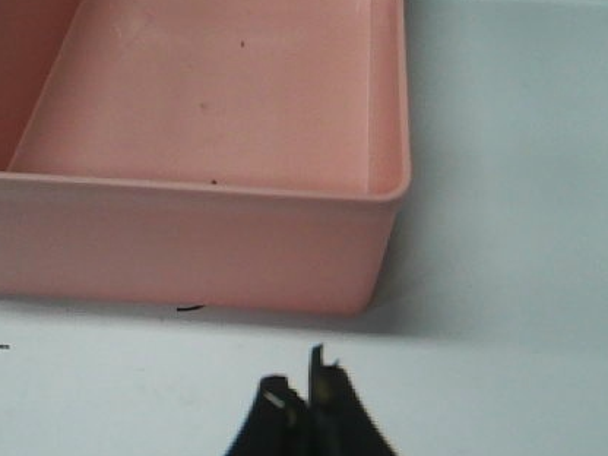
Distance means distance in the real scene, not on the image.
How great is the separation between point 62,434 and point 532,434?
0.720 feet

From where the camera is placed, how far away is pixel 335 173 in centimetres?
44.4

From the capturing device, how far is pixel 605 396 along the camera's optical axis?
353 millimetres

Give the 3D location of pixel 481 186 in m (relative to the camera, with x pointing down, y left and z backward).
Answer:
(-0.025, -0.108, -0.441)

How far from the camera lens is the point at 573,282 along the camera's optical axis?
0.40 metres

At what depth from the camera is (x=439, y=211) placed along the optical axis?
0.43 meters

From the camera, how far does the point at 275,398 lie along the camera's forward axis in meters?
0.10

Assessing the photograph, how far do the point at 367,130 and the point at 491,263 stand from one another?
12.3 cm

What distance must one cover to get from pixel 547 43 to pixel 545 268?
0.21m

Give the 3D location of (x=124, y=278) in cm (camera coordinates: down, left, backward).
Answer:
(2.5, 9.0, -35.9)

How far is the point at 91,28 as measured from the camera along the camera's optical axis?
0.53 meters

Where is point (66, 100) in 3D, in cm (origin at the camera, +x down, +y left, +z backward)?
(-8.5, 15.8, -47.8)

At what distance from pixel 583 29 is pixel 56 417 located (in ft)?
1.47

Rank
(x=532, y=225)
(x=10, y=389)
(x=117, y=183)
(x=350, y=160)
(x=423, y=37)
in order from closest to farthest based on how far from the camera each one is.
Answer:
(x=117, y=183)
(x=10, y=389)
(x=532, y=225)
(x=350, y=160)
(x=423, y=37)

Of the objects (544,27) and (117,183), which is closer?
(117,183)

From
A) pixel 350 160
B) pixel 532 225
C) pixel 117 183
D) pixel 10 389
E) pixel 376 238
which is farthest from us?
pixel 350 160

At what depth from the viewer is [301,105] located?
1.579ft

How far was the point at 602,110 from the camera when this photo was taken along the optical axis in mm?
487

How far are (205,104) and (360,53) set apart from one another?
120 millimetres

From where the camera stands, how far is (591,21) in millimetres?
547

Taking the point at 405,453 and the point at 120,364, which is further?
the point at 120,364

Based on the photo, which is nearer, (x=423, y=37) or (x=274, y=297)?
(x=274, y=297)

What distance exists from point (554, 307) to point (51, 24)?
0.37m
